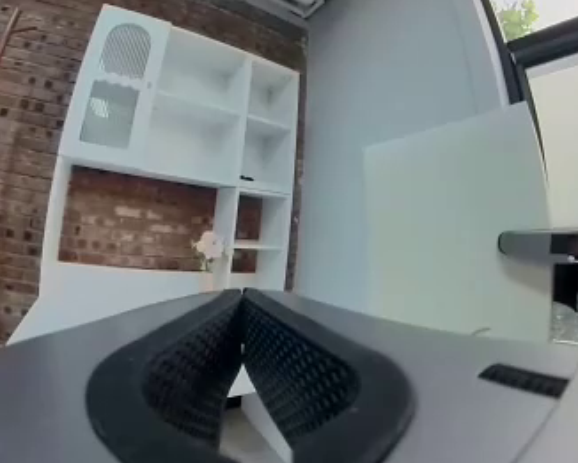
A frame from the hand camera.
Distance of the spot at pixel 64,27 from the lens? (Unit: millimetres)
About 761 mm.
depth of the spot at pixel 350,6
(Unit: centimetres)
About 129.7 cm.
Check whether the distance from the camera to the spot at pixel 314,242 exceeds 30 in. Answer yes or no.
Yes.
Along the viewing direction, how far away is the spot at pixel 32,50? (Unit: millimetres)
About 701 mm.
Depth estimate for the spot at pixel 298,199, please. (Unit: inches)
About 67.7 in.
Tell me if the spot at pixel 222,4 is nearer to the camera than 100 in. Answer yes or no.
Yes.
